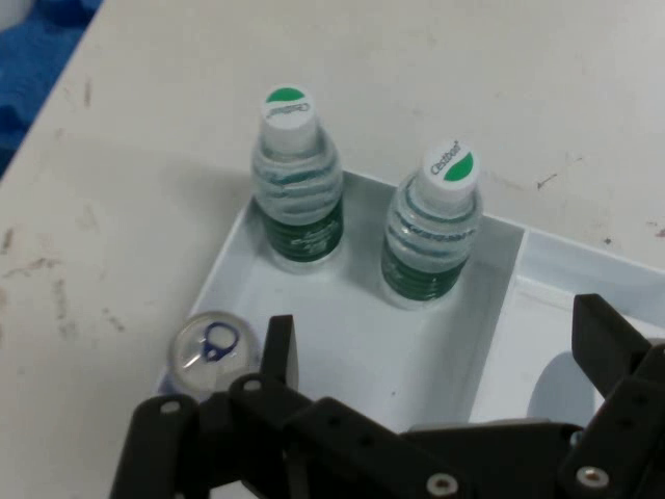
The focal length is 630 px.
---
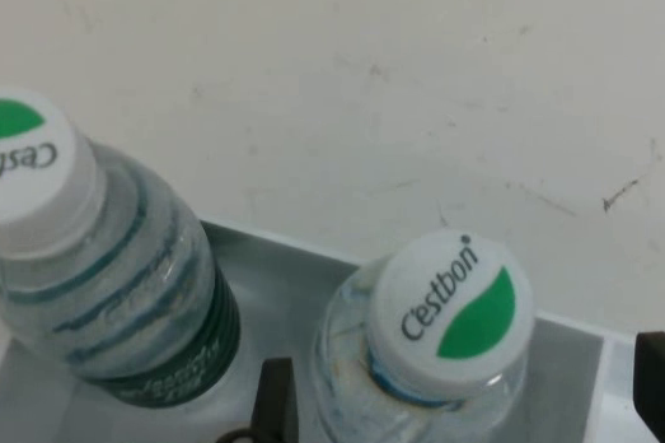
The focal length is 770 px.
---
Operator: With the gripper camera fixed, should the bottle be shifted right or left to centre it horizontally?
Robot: Right
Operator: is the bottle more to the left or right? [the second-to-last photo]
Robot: Right
